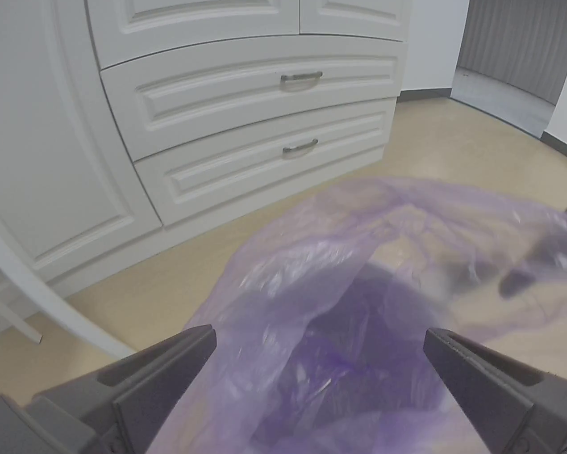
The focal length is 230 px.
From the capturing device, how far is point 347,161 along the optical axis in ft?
2.465

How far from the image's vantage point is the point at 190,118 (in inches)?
16.82

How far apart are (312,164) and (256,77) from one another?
0.310 meters

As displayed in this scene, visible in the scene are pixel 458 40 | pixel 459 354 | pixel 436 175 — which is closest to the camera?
pixel 459 354

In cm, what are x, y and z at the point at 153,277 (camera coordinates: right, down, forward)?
(-32.9, 12.6, 54.7)

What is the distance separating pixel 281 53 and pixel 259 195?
367 millimetres

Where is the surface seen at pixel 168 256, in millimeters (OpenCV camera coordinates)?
(-304, 79, 590)

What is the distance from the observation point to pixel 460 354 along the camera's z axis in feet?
0.195

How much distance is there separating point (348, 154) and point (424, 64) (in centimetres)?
141.7

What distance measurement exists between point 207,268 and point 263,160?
0.302 meters

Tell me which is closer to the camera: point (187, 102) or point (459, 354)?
point (459, 354)

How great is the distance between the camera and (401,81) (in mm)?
614

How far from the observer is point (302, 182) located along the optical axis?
0.709 meters

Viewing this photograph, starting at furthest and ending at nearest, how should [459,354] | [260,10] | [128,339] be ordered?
1. [128,339]
2. [260,10]
3. [459,354]

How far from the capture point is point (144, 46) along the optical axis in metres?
0.305

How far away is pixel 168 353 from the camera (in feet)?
0.236

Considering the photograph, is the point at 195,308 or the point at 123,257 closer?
the point at 195,308

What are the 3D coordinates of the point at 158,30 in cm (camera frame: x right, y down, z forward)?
(-22.6, -32.6, 29.7)

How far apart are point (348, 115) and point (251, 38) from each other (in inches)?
14.13

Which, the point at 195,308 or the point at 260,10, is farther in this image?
the point at 195,308

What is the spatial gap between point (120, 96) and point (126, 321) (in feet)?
1.513

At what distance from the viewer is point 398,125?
1115mm

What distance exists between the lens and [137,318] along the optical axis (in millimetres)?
470
